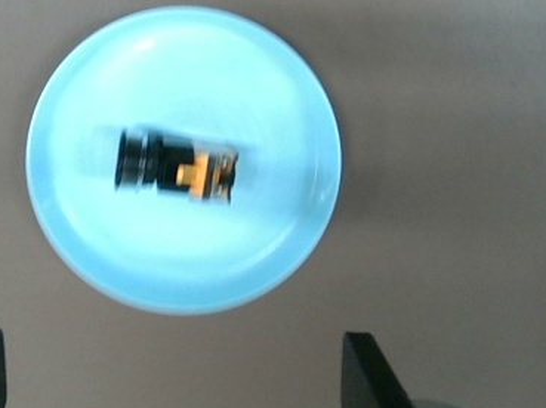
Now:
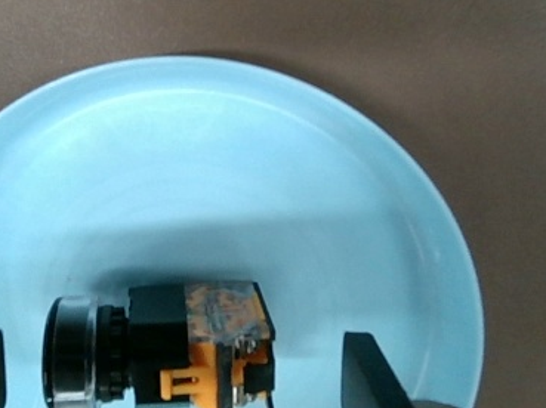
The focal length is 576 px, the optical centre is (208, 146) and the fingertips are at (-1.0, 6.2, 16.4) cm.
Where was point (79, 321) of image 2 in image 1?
[138, 139]
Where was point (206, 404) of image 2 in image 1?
[197, 191]
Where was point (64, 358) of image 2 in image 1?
[130, 155]
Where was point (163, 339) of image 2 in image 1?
[181, 152]
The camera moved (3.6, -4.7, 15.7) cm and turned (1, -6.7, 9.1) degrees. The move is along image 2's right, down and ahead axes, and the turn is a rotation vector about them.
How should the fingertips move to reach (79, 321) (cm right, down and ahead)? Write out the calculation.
Same point in image 1: (138, 139)
Lens distortion: small
Corrected for the turn = (138, 139) rotated by (-1, 6.7, -9.1) degrees = (206, 155)
Shift in y = 155 - 321 = -166 px
Pixels from centre = 155 - 146 = 9 px
Depth = (focal length * move down - pixels from centre * move ahead) / shift = (576 * (-4.7) - 9 * 15.7) / (-166) = (-2707.2 - 141.3) / (-166) = -2848.5 / (-166) = 17.2 cm
Right of the camera = (x - centre x) * depth / focal length = (79 - 208) * 17.2 / 576 = -3.9 cm
Down from the camera = (y - centre y) * depth / focal length = (321 - 146) * 17.2 / 576 = 5.2 cm
Offset = (right, down, depth) - fingertips = (-3.9, 5.2, 17.2) - (-1.0, 6.2, 16.4) = (-2.9, -1.0, 0.8) cm
Between the fingers? maybe
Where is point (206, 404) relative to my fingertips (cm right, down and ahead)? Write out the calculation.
Same point in image 1: (197, 191)
Lens distortion: small
Corrected for the turn = (197, 191) rotated by (-1, 6.7, -9.1) degrees = (272, 197)
Shift in y = 197 - 404 = -207 px
Pixels from centre = 197 - 146 = 51 px
Depth = (focal length * move down - pixels from centre * move ahead) / shift = (576 * (-4.7) - 51 * 15.7) / (-207) = (-2707.2 - 800.7) / (-207) = -3507.9 / (-207) = 16.9 cm
Right of the camera = (x - centre x) * depth / focal length = (206 - 208) * 16.9 / 576 = -0.1 cm
Down from the camera = (y - centre y) * depth / focal length = (404 - 146) * 16.9 / 576 = 7.6 cm
Offset = (right, down, depth) - fingertips = (-0.1, 7.6, 16.9) - (-1.0, 6.2, 16.4) = (0.9, 1.4, 0.5) cm
Between the fingers? maybe
